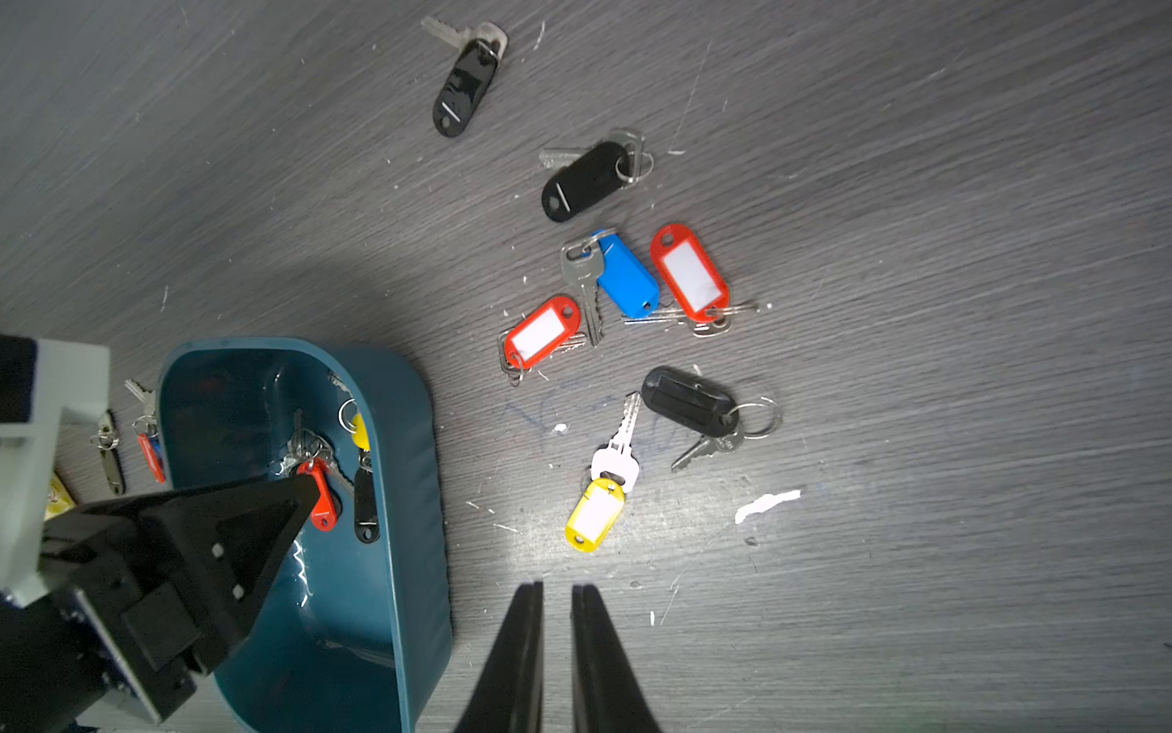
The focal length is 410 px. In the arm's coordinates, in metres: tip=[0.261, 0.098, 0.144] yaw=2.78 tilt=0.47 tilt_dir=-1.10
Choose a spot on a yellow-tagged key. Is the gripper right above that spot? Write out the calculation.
Yellow-tagged key: at (604, 499)
Spot straight below the gripper: (659, 430)
Error right in the picture ≈ -0.028 m
Error up in the picture ≈ -0.039 m
Picture right, in the arm's axes = (cos(yaw), sin(yaw)) = (cos(2.78), sin(2.78)) = (-0.935, 0.354)
Picture up, in the arm's axes = (-sin(yaw), cos(yaw)) = (-0.354, -0.935)
Move = error right × picture right + error up × picture up = -0.028 × (-0.935, 0.354) + (-0.039) × (-0.354, -0.935) = (0.040, 0.027) m
Target = tip + move = (0.261, 0.098) + (0.040, 0.027) = (0.301, 0.125) m
Distance to move = √(0.040² + 0.027²) = 0.048 m
Lined up (within 0.02 m)? 0.048 ≥ 0.02, so no
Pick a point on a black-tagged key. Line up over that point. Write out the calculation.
Black-tagged key: at (690, 401)
Spot straight below the gripper: (659, 430)
Error right in the picture ≈ 0.016 m
Error up in the picture ≈ 0.018 m
Picture right, in the arm's axes = (cos(yaw), sin(yaw)) = (cos(2.78), sin(2.78)) = (-0.935, 0.354)
Picture up, in the arm's axes = (-sin(yaw), cos(yaw)) = (-0.354, -0.935)
Move = error right × picture right + error up × picture up = 0.016 × (-0.935, 0.354) + 0.018 × (-0.354, -0.935) = (-0.021, -0.011) m
Target = tip + move = (0.261, 0.098) + (-0.021, -0.011) = (0.240, 0.087) m
Distance to move = √((-0.021)² + (-0.011)²) = 0.024 m
Lined up before the move (within 0.02 m)? 0.024 ≥ 0.02, so no
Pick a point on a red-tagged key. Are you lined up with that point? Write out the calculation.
Red-tagged key: at (698, 286)
Spot straight below the gripper: (659, 430)
Error right in the picture ≈ 0.017 m
Error up in the picture ≈ 0.072 m
Picture right, in the arm's axes = (cos(yaw), sin(yaw)) = (cos(2.78), sin(2.78)) = (-0.935, 0.354)
Picture up, in the arm's axes = (-sin(yaw), cos(yaw)) = (-0.354, -0.935)
Move = error right × picture right + error up × picture up = 0.017 × (-0.935, 0.354) + 0.072 × (-0.354, -0.935) = (-0.041, -0.061) m
Target = tip + move = (0.261, 0.098) + (-0.041, -0.061) = (0.220, 0.037) m
Distance to move = √((-0.041)² + (-0.061)²) = 0.073 m
Lined up (within 0.02 m)? 0.073 ≥ 0.02, so no
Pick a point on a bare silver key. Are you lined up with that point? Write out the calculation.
Bare silver key: at (583, 266)
Spot straight below the gripper: (659, 430)
Error right in the picture ≈ -0.042 m
Error up in the picture ≈ 0.082 m
Picture right, in the arm's axes = (cos(yaw), sin(yaw)) = (cos(2.78), sin(2.78)) = (-0.935, 0.354)
Picture up, in the arm's axes = (-sin(yaw), cos(yaw)) = (-0.354, -0.935)
Move = error right × picture right + error up × picture up = -0.042 × (-0.935, 0.354) + 0.082 × (-0.354, -0.935) = (0.010, -0.092) m
Target = tip + move = (0.261, 0.098) + (0.010, -0.092) = (0.271, 0.006) m
Distance to move = √(0.010² + (-0.092)²) = 0.093 m
Lined up (within 0.02 m)? 0.093 ≥ 0.02, so no
